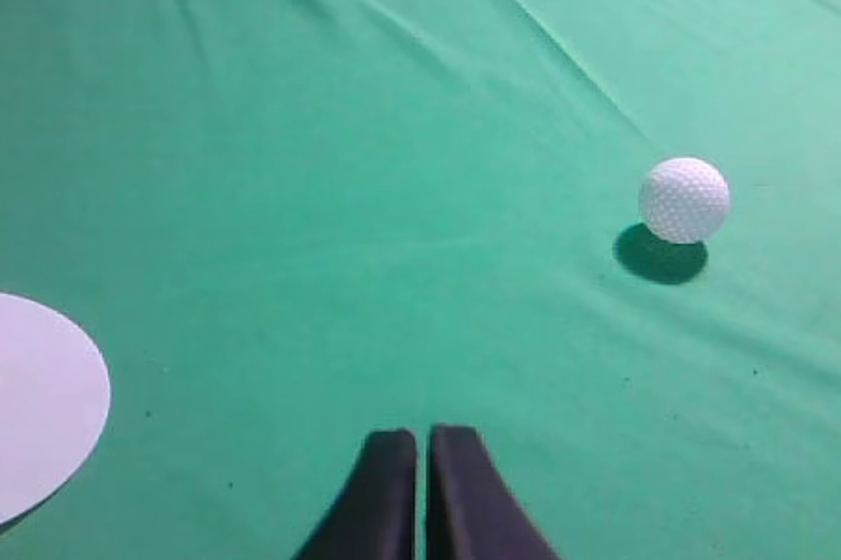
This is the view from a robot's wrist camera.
What is the position of the white dimpled ball expressed in the camera frame? Axes: x right, y down, z forward. Answer in cm.
=> (12.0, -2.9, 40.2)
